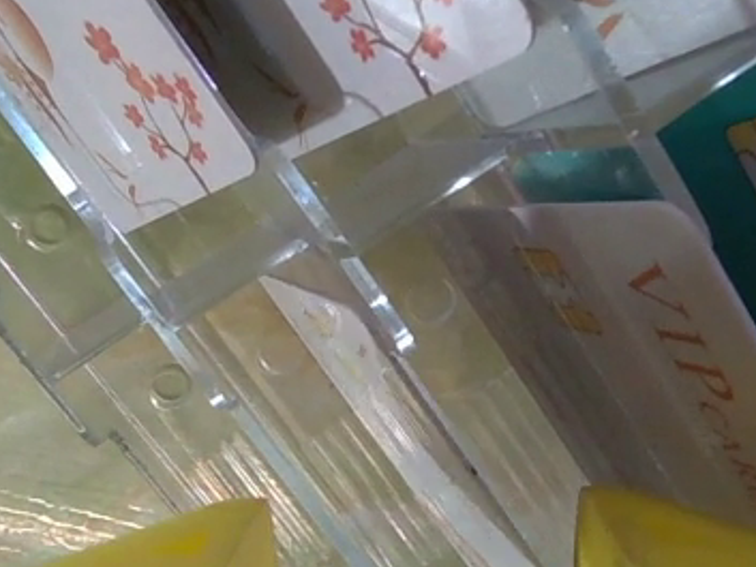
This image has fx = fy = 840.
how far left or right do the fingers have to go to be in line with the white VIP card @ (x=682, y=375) right by 24 mm
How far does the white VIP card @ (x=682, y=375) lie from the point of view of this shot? 80 mm
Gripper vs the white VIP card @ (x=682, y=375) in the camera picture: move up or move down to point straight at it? up
